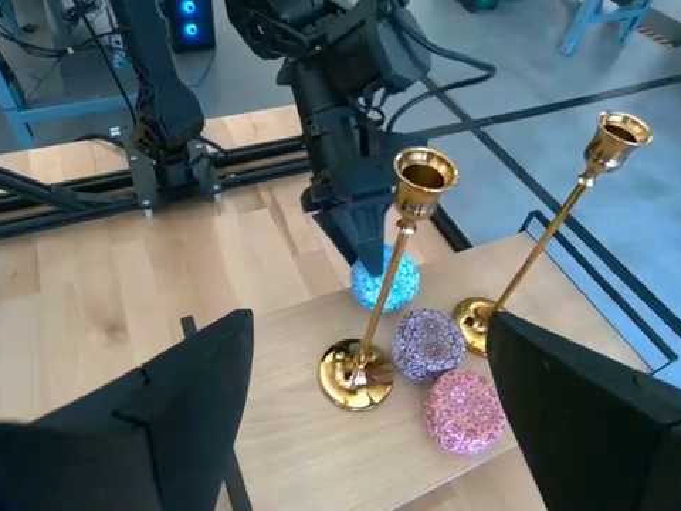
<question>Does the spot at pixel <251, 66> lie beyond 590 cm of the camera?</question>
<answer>Nope.</answer>
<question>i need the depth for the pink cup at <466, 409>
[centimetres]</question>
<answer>36.3 cm.</answer>
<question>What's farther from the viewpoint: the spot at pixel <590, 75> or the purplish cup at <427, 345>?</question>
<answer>The spot at pixel <590, 75>.</answer>
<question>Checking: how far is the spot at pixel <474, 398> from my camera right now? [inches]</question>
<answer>14.6 in.</answer>
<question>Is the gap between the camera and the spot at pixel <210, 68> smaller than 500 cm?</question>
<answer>Yep.</answer>
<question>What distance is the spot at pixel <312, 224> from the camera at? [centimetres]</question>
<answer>72.0 cm.</answer>
